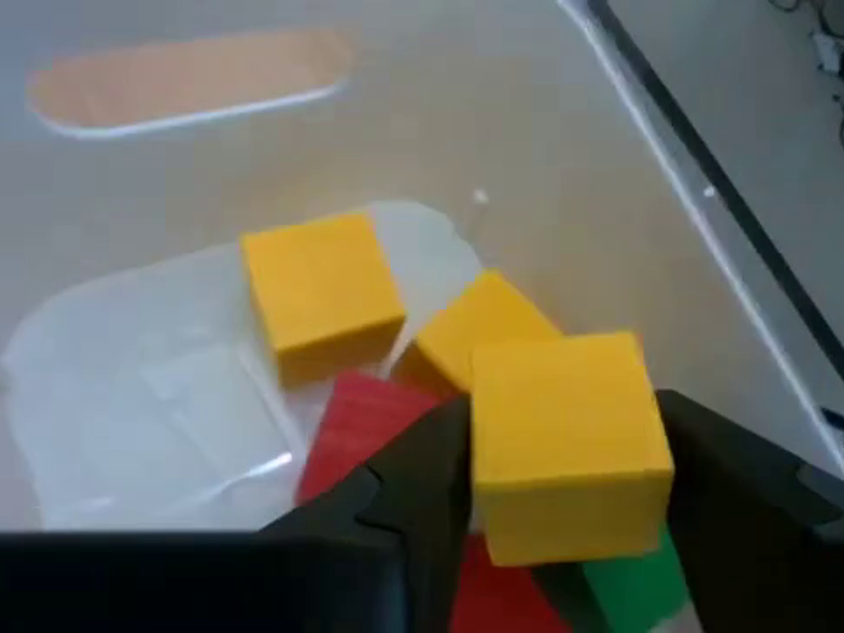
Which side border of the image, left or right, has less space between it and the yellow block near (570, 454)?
Right

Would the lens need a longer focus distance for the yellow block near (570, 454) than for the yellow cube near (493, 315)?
No

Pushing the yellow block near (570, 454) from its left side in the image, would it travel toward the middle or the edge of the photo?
The edge

